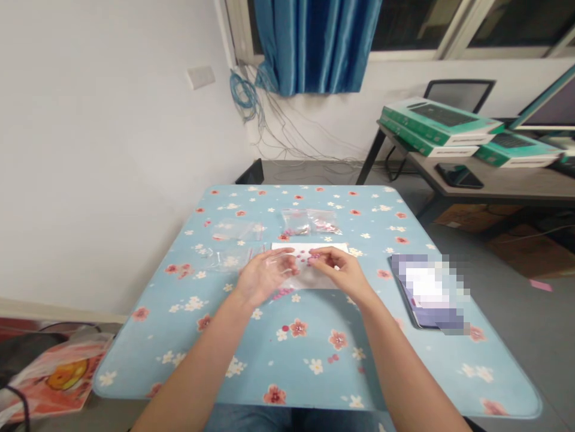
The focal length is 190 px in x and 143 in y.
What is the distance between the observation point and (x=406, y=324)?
31.4cm

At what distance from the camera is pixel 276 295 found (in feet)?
1.02

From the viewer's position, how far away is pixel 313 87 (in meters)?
1.49

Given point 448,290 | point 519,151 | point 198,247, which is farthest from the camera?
point 519,151

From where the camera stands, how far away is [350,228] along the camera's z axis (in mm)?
479

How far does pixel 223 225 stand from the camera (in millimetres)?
488

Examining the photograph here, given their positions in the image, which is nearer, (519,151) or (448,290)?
(448,290)

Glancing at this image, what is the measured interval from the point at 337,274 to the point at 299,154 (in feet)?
6.76

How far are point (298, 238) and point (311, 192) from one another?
0.22 metres

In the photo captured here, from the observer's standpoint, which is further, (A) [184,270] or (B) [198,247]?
(B) [198,247]

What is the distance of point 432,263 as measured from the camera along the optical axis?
16.34 inches

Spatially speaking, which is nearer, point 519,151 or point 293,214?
point 293,214

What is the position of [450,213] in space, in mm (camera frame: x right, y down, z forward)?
(1050, -19, 1258)

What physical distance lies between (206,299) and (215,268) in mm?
74

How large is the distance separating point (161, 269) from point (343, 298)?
374 mm

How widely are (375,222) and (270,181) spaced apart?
1504 mm

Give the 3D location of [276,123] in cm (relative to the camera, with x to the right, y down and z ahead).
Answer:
(-10.5, -114.6, 179.3)

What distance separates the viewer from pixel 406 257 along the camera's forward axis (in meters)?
0.42

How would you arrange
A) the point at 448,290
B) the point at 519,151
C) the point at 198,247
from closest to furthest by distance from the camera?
the point at 448,290, the point at 198,247, the point at 519,151

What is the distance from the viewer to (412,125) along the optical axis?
76.5 cm

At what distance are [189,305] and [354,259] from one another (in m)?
0.31

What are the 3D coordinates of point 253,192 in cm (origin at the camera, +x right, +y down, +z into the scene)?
(-10.9, -9.8, 59.8)

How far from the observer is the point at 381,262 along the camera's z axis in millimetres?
404
